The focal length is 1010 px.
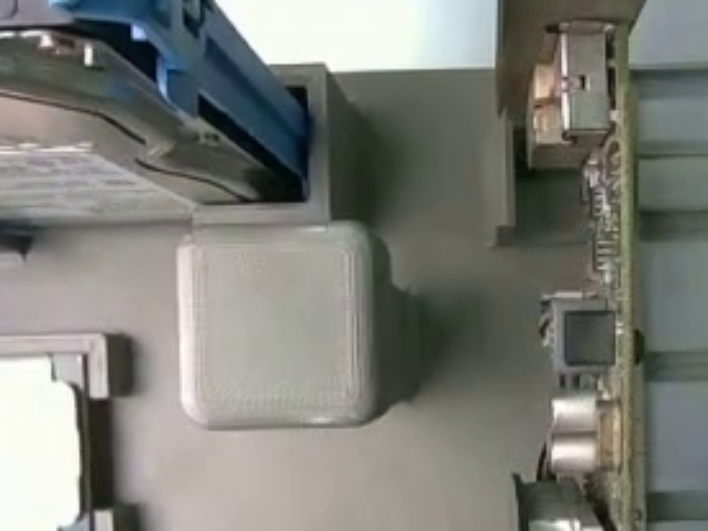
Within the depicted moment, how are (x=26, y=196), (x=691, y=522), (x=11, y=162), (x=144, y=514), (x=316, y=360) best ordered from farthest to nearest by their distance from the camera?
(x=144, y=514) > (x=691, y=522) > (x=26, y=196) > (x=11, y=162) > (x=316, y=360)

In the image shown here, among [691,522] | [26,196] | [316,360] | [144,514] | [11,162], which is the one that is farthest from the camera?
[144,514]

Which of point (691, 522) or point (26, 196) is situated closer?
point (26, 196)

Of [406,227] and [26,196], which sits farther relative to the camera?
[406,227]

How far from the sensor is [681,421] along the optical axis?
273 millimetres

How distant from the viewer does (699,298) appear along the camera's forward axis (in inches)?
10.84

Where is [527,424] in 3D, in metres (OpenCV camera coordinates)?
(0.048, 0.044, 0.276)

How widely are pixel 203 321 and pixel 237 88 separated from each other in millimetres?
65

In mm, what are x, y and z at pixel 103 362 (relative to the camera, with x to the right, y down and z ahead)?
(-66, 27, 284)

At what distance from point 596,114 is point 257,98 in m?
0.087

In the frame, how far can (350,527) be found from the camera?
281 mm

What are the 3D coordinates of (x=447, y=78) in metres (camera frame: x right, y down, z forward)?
(0.027, -0.052, 0.288)

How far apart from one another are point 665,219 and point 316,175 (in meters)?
0.100

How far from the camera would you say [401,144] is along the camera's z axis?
0.946 feet

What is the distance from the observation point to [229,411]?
0.476 ft

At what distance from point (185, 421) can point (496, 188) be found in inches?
4.40

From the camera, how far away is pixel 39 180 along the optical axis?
0.731 ft

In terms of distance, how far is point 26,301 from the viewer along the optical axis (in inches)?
11.81

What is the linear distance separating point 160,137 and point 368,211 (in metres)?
0.107

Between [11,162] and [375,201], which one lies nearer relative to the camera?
[11,162]

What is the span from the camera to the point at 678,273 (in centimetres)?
27.7

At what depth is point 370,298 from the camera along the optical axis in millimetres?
145

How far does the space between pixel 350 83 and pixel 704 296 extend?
11.6 cm
